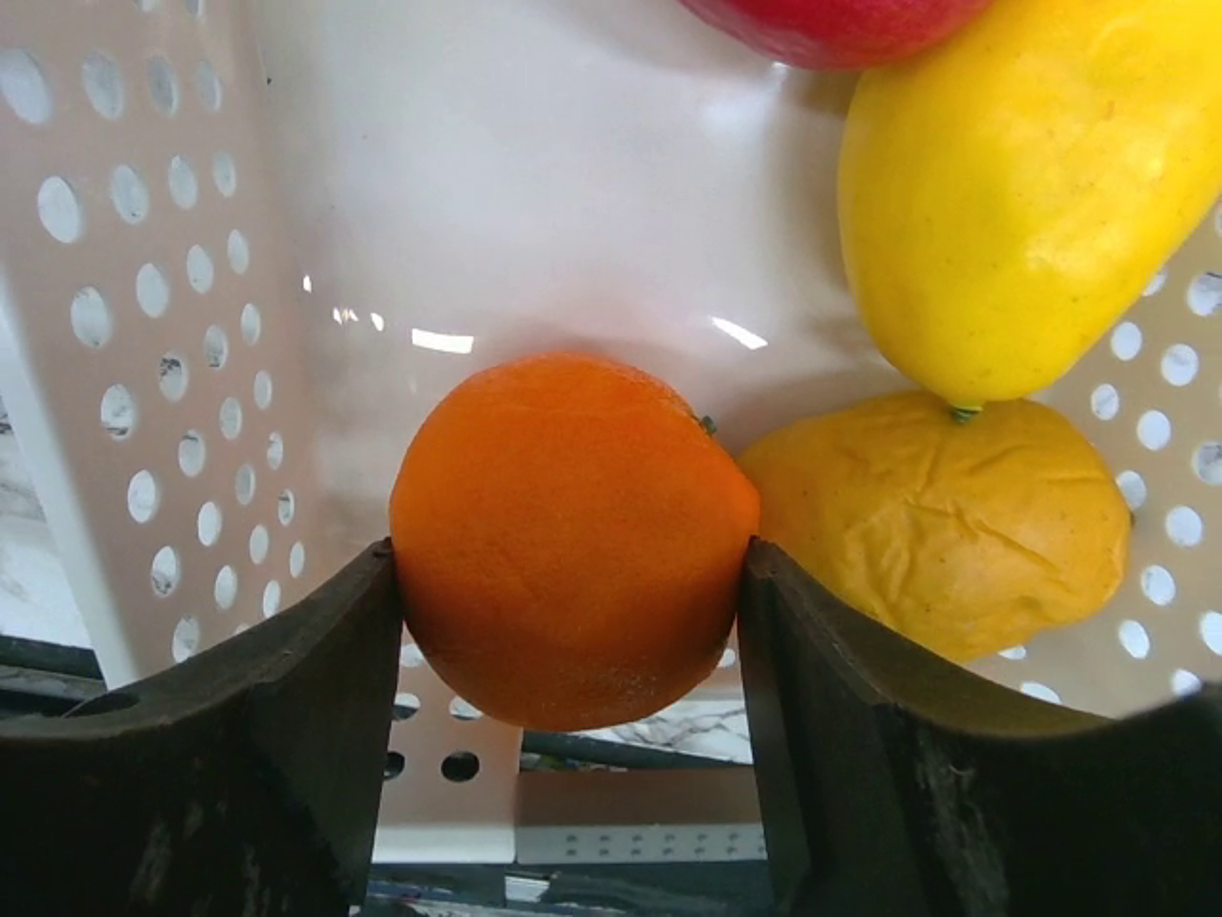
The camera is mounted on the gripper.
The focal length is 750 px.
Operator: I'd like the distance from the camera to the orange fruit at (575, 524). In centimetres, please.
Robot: I'd estimate 12.1 centimetres.
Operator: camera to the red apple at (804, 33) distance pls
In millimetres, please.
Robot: Roughly 109 millimetres.
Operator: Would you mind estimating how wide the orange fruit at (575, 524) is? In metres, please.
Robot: I'd put it at 0.062 metres.
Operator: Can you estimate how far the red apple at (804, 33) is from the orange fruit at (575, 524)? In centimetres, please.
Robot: Best guess: 8.1 centimetres.
